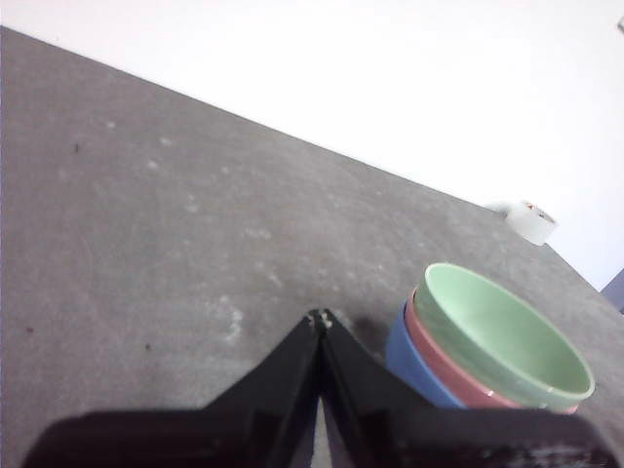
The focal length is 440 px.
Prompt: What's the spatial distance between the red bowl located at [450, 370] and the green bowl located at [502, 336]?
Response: 0.141 metres.

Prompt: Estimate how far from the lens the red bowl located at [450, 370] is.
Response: 0.310 metres.

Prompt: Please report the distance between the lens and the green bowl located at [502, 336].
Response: 0.424 metres.

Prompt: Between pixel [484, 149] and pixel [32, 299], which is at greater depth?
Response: Pixel [484, 149].

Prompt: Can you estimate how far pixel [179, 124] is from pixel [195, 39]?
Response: 0.155 metres.

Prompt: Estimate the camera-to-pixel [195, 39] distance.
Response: 0.697 metres.

